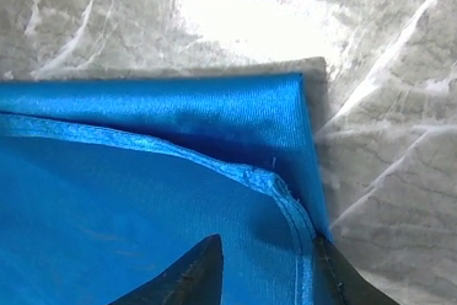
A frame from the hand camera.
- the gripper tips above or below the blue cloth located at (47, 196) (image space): below
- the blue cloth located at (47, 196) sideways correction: 9.0 cm left
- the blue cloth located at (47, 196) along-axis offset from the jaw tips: 4.0 cm
